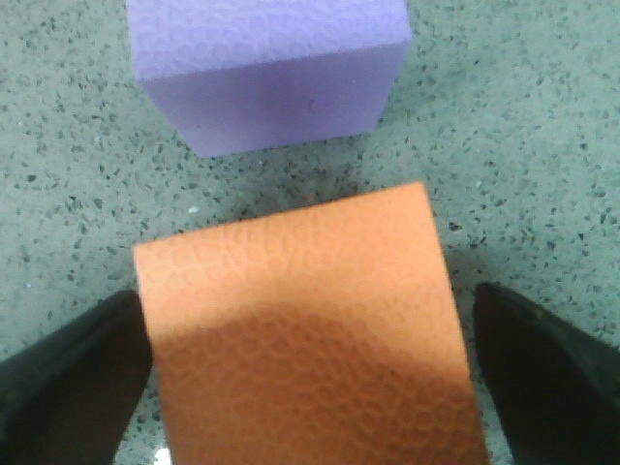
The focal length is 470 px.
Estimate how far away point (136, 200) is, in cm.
15.7
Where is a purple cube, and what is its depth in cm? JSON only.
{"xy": [248, 75], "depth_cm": 10.5}
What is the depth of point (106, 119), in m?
0.162
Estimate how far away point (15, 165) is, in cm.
15.9
